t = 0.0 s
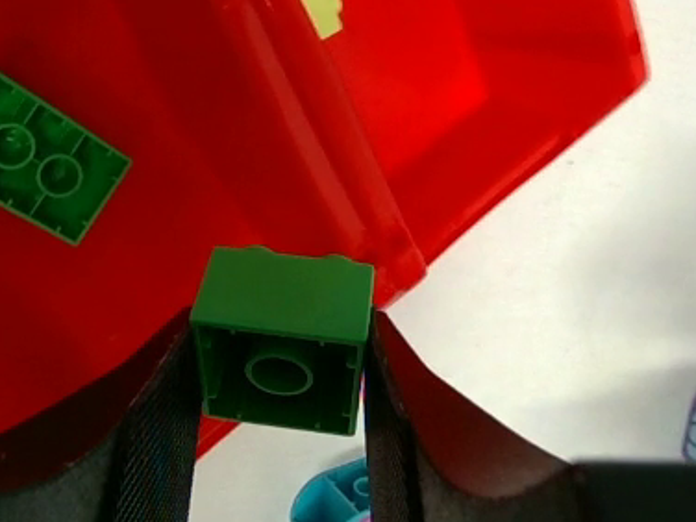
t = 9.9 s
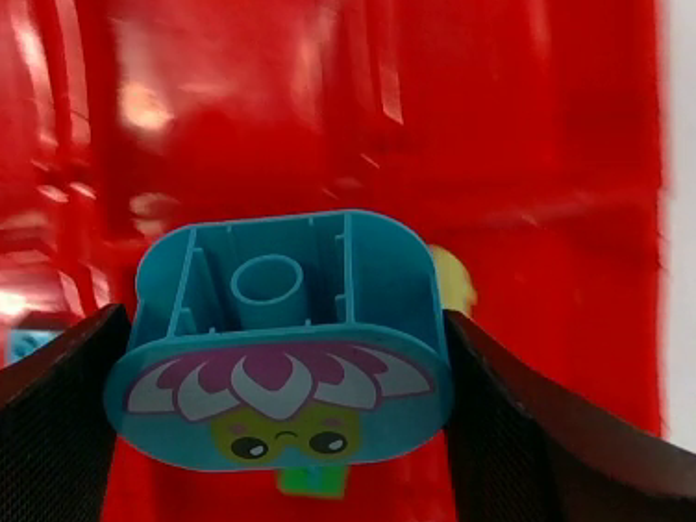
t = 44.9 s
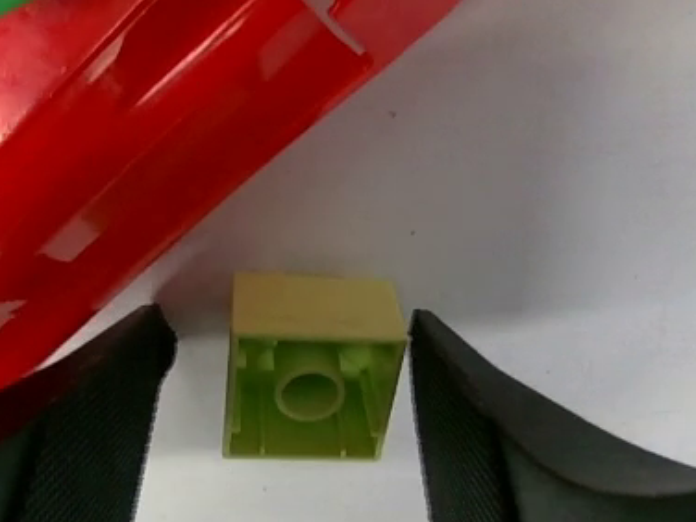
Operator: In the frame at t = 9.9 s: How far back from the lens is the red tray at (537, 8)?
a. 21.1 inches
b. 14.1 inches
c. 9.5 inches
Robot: b
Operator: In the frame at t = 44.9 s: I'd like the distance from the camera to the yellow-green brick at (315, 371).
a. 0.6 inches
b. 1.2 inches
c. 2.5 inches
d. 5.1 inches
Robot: d
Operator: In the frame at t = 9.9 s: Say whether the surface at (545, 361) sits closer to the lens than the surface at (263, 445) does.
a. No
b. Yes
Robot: a
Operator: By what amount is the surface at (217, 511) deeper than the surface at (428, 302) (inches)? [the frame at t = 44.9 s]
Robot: 1.1 inches.
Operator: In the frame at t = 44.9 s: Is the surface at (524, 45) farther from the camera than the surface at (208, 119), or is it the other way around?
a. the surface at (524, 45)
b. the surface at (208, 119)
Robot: a
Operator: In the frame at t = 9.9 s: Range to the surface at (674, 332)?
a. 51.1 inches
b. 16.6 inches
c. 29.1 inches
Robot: b
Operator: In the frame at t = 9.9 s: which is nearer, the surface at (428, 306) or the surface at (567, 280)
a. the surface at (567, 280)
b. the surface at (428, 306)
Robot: b
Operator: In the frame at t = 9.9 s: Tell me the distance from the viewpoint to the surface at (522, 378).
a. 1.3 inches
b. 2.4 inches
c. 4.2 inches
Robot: c
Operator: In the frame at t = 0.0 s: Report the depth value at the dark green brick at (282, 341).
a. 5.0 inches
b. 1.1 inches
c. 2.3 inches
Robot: a
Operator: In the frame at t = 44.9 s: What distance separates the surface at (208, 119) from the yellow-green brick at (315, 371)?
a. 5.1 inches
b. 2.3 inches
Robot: b
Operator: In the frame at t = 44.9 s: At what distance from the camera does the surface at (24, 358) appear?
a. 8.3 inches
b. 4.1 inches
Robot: b
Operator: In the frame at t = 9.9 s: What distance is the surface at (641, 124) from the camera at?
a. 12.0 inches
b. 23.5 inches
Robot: a
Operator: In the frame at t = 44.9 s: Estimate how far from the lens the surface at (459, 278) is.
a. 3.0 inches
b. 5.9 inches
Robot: b
